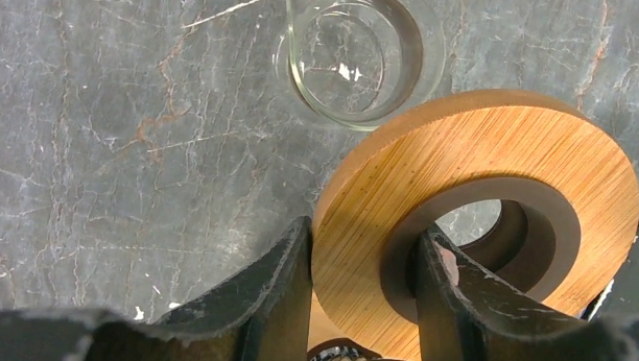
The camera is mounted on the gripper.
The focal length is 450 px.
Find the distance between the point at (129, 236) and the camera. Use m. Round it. About 0.34 meters
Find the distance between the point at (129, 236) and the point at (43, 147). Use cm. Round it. About 8 centimeters
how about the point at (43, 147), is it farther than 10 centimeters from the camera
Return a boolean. True
